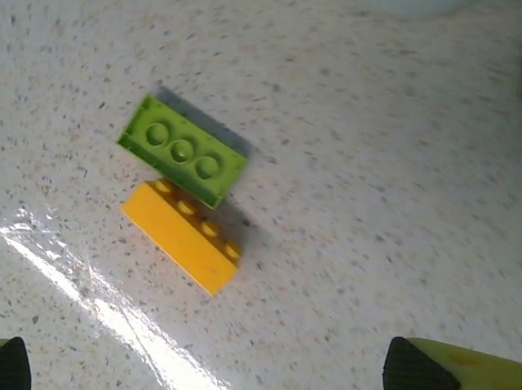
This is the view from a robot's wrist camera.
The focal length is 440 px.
Is the small green square brick at (x=159, y=136) found on the right side of the jaws from the camera's view? Answer: nope
hand lined up w/ the orange-yellow brick at (x=165, y=213) to within 0.7 inches? Answer: nope
how far in front of the tool tip is the small green square brick at (x=159, y=136), along the approach
Use inches. Answer: around 6.1 inches
